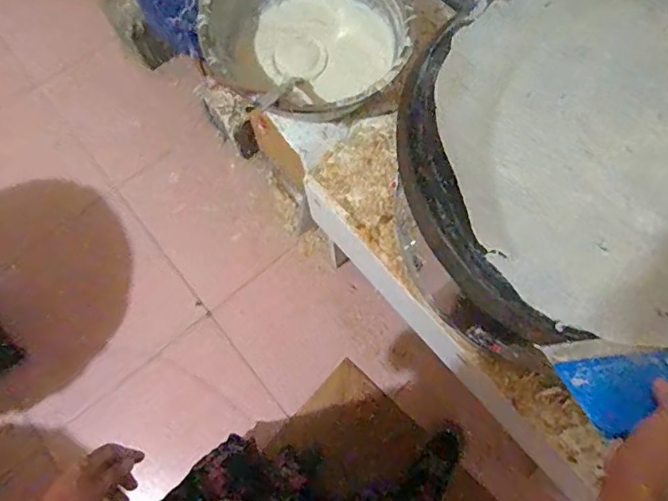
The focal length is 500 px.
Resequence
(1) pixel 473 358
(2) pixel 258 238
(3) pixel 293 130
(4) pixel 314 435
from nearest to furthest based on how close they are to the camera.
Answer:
(1) pixel 473 358 < (3) pixel 293 130 < (4) pixel 314 435 < (2) pixel 258 238

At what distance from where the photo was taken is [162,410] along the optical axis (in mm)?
1443

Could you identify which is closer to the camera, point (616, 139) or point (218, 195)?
point (616, 139)

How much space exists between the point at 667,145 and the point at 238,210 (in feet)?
4.046

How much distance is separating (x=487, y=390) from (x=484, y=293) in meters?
0.304

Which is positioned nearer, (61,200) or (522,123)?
(522,123)

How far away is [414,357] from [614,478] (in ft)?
3.136

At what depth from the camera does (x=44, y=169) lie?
1.681 meters

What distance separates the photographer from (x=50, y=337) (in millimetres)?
1547

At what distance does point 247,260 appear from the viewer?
4.963 ft

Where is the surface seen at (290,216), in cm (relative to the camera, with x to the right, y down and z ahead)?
(-12.8, -10.6, 153.2)

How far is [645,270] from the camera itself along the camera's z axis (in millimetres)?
537

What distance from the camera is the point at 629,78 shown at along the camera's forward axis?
0.600m

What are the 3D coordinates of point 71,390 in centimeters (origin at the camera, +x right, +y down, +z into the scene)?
(-69.4, 36.8, 142.3)

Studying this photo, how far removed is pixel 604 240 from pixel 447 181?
192 millimetres

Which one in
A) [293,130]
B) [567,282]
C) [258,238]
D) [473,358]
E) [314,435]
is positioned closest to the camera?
[567,282]

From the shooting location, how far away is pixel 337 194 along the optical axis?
910mm

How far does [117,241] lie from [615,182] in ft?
4.985

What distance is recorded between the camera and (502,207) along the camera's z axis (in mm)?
558

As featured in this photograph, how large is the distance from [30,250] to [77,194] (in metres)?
0.222

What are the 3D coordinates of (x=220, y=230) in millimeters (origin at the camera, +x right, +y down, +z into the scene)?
(-347, -65, 1563)

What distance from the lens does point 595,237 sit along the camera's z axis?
553 mm
